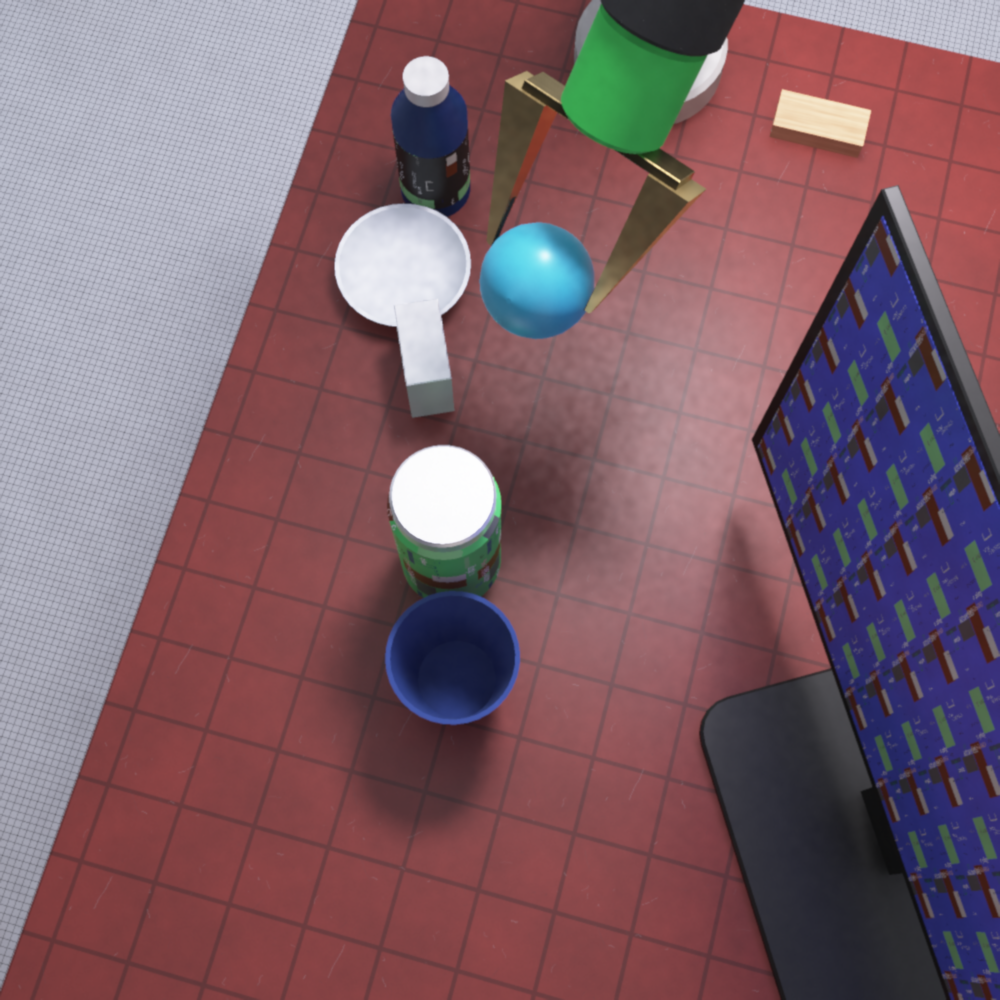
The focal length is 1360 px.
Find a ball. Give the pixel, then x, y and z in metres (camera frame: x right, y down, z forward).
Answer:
(537, 280), at (0.021, -0.122, 0.755)

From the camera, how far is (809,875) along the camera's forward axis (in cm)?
87.6

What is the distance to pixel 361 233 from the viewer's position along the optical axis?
1007mm

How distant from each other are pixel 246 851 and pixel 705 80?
2.125 feet

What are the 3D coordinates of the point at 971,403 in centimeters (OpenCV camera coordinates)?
(19.4, -4.0, 56.0)

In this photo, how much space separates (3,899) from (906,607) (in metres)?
1.333

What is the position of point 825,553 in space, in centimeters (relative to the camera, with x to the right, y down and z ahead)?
(19.2, 3.2, 80.1)

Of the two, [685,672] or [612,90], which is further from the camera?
[685,672]

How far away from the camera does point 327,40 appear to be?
2.019 metres

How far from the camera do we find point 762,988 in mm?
866

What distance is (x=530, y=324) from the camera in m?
0.769

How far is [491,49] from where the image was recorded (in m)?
1.073

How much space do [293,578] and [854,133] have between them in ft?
1.762

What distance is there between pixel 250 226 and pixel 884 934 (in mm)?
1388

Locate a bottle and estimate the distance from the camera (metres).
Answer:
(431, 138), 0.928 metres

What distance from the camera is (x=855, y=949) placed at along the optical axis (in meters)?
0.863

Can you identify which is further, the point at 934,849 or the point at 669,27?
the point at 934,849

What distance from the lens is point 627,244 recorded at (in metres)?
0.738

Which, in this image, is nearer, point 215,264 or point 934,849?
point 934,849
